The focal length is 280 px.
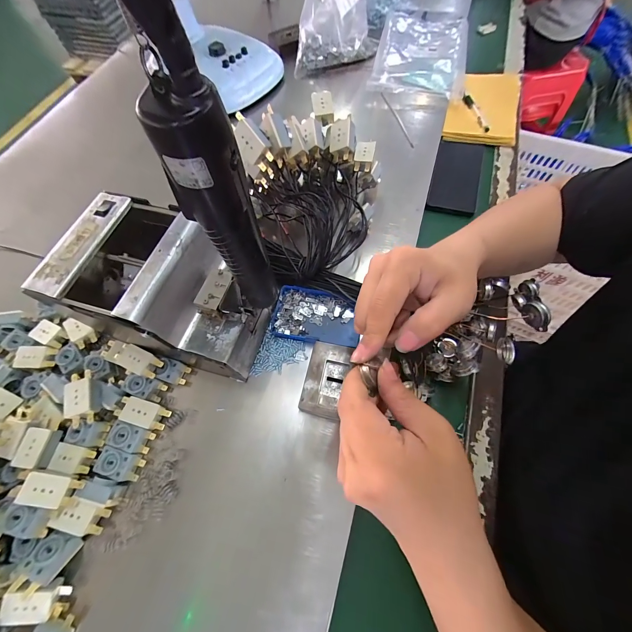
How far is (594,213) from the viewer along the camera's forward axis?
27.8 cm

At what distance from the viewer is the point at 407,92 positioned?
22.38 inches

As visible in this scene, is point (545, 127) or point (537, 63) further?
point (545, 127)

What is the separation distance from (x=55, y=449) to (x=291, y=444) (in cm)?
25.9

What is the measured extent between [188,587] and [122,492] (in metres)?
0.11

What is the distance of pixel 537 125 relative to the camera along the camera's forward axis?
1259mm

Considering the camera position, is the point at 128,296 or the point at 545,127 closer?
the point at 128,296

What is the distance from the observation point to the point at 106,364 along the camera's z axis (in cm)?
35.1

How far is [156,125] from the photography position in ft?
0.40

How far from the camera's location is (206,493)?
29.7cm

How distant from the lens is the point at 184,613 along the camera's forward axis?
0.25 m

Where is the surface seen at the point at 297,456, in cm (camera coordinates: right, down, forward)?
(-2.0, 15.0, 30.2)

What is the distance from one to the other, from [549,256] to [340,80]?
58.8 cm

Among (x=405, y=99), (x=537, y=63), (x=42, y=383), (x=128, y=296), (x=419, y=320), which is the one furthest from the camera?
(x=537, y=63)

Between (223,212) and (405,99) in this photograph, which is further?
(405,99)

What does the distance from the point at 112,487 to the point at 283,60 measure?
0.82 meters

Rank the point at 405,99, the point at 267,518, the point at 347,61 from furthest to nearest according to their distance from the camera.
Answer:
the point at 347,61 → the point at 405,99 → the point at 267,518

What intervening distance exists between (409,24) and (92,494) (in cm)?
105.8

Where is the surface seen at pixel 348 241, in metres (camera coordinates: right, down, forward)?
(0.049, -0.112, 0.423)

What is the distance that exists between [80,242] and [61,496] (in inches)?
9.65

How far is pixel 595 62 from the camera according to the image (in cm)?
163.1

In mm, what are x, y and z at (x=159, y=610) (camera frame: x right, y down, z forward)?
(-143, 268, 257)

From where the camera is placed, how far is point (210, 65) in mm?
561
